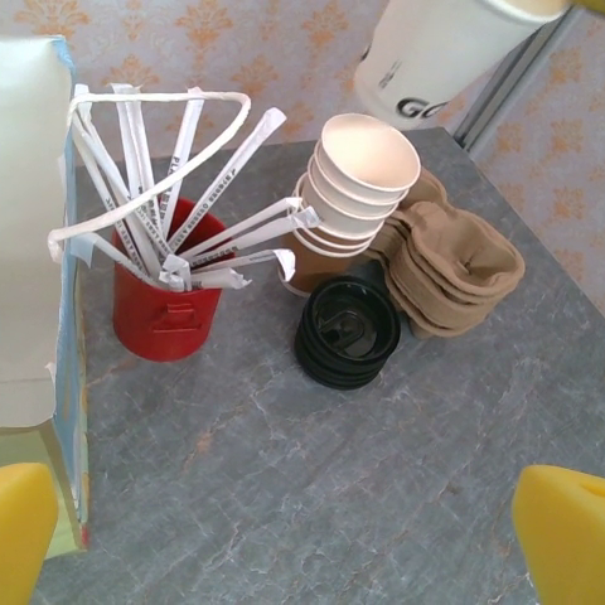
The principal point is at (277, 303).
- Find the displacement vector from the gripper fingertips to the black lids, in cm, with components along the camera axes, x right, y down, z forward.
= (6.3, -0.5, 36.6)
